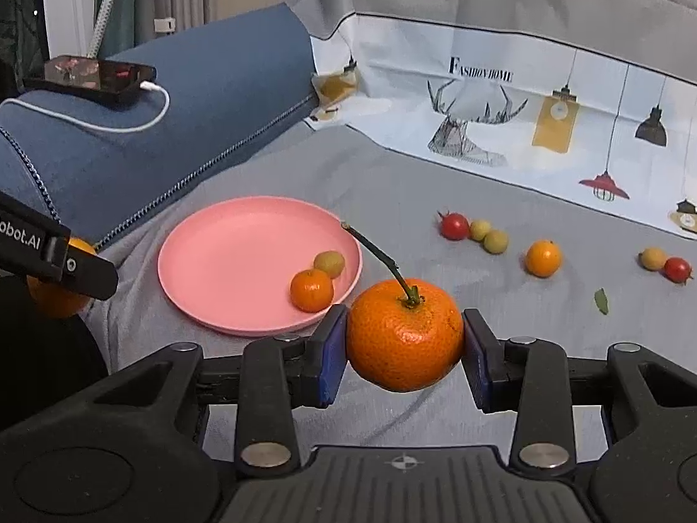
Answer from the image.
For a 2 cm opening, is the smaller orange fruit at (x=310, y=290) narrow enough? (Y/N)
N
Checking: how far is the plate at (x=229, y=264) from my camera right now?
44.2 cm
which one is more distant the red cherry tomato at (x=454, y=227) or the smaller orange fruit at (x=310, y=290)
the red cherry tomato
